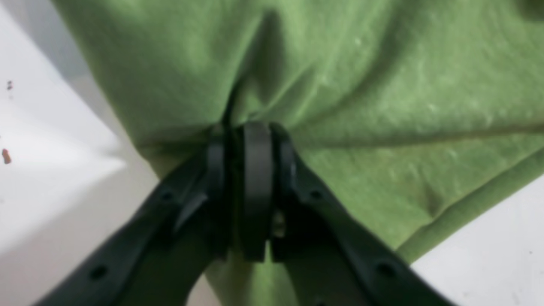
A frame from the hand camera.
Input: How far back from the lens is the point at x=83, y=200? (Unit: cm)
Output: 11.7 cm.
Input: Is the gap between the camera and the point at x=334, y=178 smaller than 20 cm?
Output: Yes.
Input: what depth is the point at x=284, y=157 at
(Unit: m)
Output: 0.094 m.
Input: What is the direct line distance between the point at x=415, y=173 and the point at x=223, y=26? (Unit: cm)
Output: 9.6 cm.
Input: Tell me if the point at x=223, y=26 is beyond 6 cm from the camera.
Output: Yes.
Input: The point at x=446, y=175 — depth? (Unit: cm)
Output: 14.2 cm.
